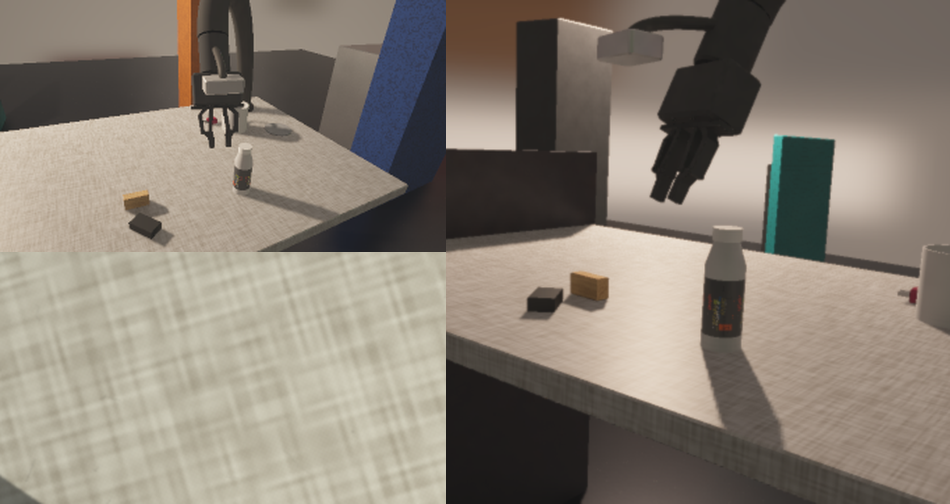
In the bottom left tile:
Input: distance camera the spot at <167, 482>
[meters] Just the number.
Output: 0.276
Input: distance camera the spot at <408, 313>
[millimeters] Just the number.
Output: 275
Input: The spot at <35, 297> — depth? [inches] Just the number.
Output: 10.9
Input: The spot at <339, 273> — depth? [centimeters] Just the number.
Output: 27.5
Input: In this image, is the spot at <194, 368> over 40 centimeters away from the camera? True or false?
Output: False.
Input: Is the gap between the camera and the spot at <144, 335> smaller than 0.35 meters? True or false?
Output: True.
